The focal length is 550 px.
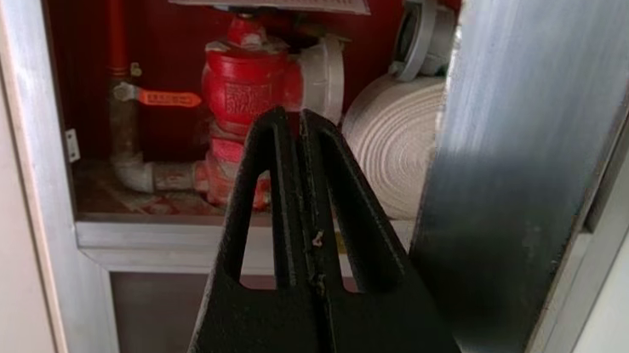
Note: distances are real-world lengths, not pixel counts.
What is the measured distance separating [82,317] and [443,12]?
0.596 m

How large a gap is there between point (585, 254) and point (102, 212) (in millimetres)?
599

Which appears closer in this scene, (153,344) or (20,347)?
(153,344)

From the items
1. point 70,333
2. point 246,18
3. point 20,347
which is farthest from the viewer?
point 20,347

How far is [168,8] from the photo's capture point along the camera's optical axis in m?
0.671

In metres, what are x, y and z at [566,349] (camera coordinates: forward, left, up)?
(0.822, -0.343, -0.236)

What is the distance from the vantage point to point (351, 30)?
0.709m

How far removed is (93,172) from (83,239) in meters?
0.113

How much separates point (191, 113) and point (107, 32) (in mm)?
171

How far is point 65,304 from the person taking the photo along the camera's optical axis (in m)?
0.707

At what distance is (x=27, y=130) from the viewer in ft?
1.848

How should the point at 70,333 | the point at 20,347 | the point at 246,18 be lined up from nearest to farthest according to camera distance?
the point at 246,18
the point at 70,333
the point at 20,347

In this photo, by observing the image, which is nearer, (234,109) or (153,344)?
(234,109)

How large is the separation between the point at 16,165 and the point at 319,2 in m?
0.581

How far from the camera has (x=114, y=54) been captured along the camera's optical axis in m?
0.618

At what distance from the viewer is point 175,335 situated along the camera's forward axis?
0.763 meters

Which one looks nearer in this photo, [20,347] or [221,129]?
[221,129]

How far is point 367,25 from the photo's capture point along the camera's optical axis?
0.710 m

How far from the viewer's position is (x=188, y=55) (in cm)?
71.1

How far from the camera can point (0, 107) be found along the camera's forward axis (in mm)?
783

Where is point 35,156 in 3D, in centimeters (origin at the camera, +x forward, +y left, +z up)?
(58.1, 30.8, 2.2)

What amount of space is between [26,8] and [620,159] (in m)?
0.625

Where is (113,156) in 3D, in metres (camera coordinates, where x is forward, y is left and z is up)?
(0.683, 0.256, 0.026)
